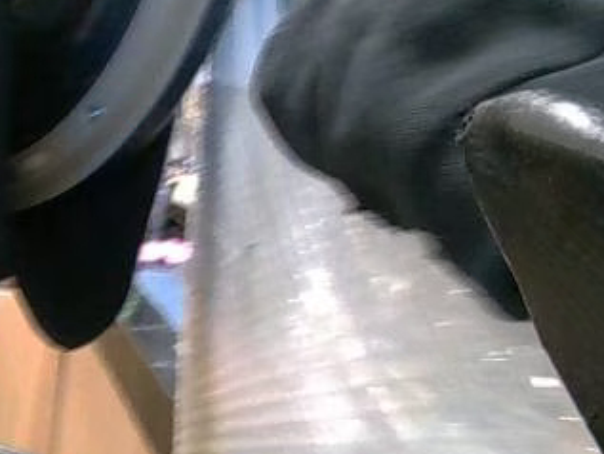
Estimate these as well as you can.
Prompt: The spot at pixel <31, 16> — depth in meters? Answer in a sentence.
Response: Looking through the camera, the spot at pixel <31, 16> is about 0.387m away.

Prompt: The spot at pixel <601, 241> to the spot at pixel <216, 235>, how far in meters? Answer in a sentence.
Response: In the real scene, the spot at pixel <601, 241> and the spot at pixel <216, 235> are separated by 0.294m, point to point.

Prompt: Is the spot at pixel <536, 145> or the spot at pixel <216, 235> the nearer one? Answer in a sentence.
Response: Of the spot at pixel <536, 145> and the spot at pixel <216, 235>, the lower depth value goes to the spot at pixel <536, 145>.

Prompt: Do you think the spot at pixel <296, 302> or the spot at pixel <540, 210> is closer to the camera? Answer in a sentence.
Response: When the spot at pixel <296, 302> and the spot at pixel <540, 210> are compared by distance to the camera, the closer is the spot at pixel <540, 210>.

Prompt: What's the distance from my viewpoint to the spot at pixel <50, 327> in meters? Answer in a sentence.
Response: The scene depth at the spot at pixel <50, 327> is 0.418m.

